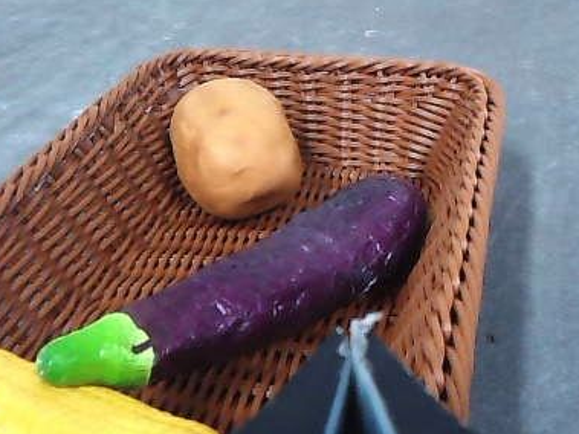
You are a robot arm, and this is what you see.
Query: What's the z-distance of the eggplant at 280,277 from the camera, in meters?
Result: Estimated at 0.245 meters.
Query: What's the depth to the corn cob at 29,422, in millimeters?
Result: 190 millimeters.
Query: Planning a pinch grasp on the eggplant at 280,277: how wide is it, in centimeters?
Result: About 3.4 centimeters across.
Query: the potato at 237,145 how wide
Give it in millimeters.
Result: Approximately 55 millimeters.
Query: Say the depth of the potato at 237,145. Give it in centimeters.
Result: Estimated at 29.9 centimeters.
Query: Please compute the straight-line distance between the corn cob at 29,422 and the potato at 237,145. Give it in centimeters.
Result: Just about 14.4 centimeters.
